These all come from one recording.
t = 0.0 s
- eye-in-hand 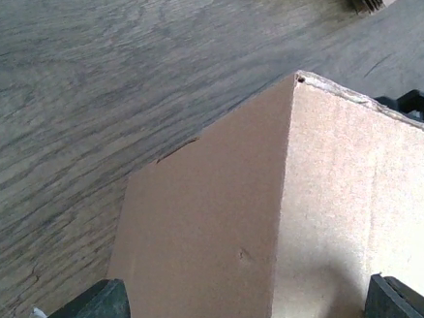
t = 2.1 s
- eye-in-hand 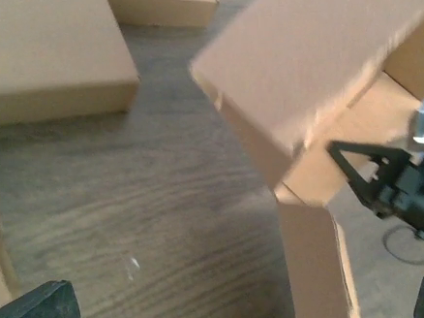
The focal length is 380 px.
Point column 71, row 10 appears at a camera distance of 0.470 meters.
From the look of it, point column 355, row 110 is 0.433 meters from the camera.
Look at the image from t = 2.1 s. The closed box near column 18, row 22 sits 0.431 meters from the camera.
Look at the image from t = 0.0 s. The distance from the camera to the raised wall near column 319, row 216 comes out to 0.097 meters.
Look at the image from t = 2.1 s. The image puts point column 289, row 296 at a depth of 0.476 meters.
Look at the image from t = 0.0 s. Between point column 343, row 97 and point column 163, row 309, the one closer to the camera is point column 343, row 97.
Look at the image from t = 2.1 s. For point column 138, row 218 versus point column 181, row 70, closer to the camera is point column 138, row 218.
